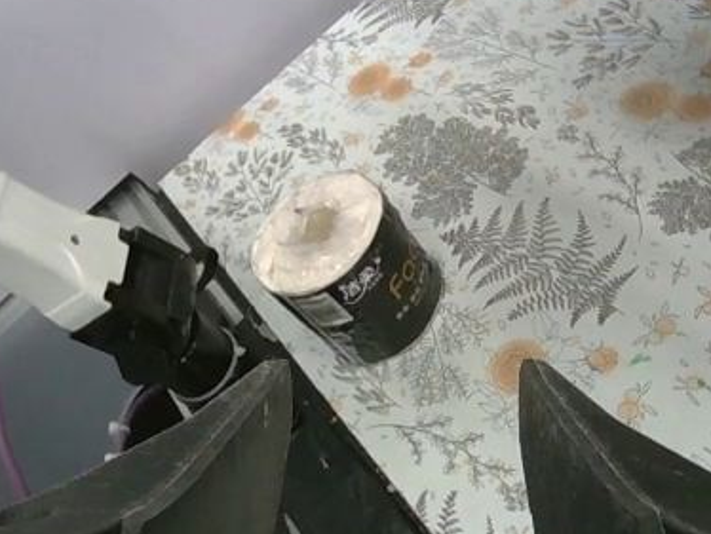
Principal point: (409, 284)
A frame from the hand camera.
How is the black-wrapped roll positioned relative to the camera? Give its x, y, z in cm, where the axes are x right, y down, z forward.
(-4.4, -1.7, 47.5)
